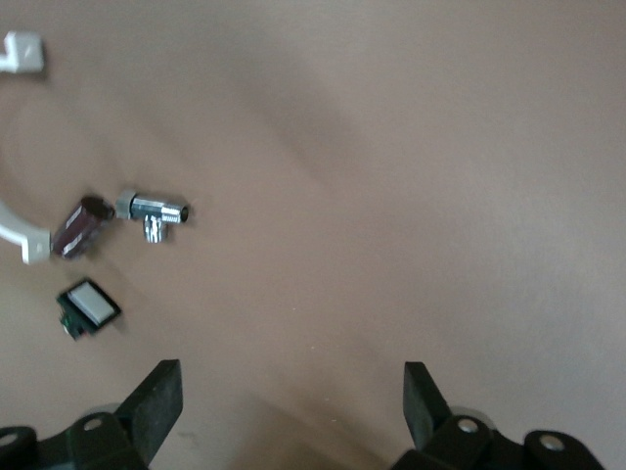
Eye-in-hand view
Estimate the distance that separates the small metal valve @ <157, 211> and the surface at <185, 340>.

0.140m

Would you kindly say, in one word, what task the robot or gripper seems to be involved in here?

Grasping

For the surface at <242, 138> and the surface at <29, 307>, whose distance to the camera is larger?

the surface at <29, 307>

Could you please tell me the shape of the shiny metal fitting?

The shiny metal fitting is shaped roughly like a letter T.

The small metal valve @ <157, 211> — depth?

0.320m

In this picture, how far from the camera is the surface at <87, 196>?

0.336m

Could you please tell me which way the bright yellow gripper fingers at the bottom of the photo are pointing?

The gripper fingers at the bottom are actually black rather than yellow, and they point upward in the photo.

